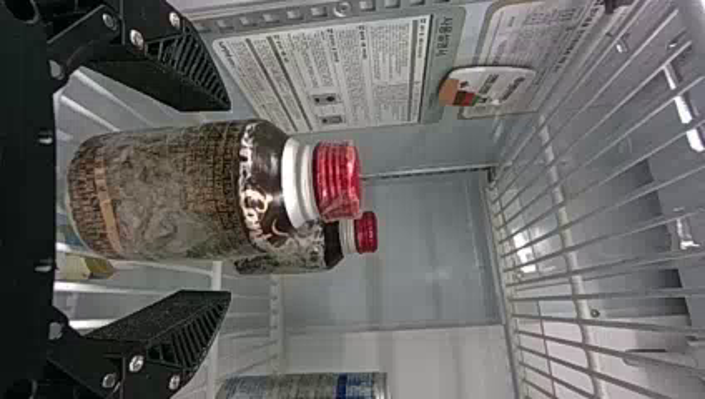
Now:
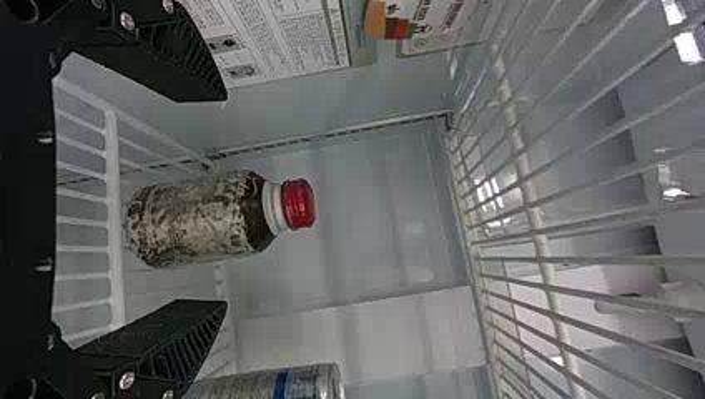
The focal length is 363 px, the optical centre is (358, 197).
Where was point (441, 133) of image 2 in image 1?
[483, 184]
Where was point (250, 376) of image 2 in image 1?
[313, 376]
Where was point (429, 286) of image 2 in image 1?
[464, 323]
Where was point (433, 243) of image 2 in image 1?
[469, 283]
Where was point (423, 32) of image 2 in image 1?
[484, 102]
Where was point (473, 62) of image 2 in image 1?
[519, 128]
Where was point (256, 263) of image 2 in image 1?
[307, 284]
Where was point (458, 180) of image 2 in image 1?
[496, 227]
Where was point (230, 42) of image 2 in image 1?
[331, 98]
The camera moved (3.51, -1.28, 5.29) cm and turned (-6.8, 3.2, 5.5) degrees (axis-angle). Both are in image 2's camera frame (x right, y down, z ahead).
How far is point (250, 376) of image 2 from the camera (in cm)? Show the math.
Same point in image 1: (313, 376)
Lens distortion: small
Without the rotation = (313, 376) rotated by (6.8, -3.2, -5.5) degrees = (310, 330)
Shift in x = 310 - 250 = 60 px
Pixels from centre = 310 - 358 = -48 px
Depth = (focal length * move right - pixels from centre * move ahead) / shift = (363 * 3.51 - (-48) * 5.29) / 60 = (1274.13 - (-253.92)) / 60 = 1528.05 / 60 = 25.5 cm
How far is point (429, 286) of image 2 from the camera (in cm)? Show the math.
Same point in image 1: (464, 323)
Lens distortion: small
Without the rotation = (464, 323) rotated by (6.8, -3.2, -5.5) degrees = (448, 266)
Shift in y = 266 - 286 = -20 px
Pixels from centre = 266 - 197 = 69 px
Depth = (focal length * move down - pixels from centre * move ahead) / shift = (363 * (-1.28) - 69 * 5.29) / (-20) = (-464.64 - 365.01) / (-20) = -829.65 / (-20) = 41.5 cm
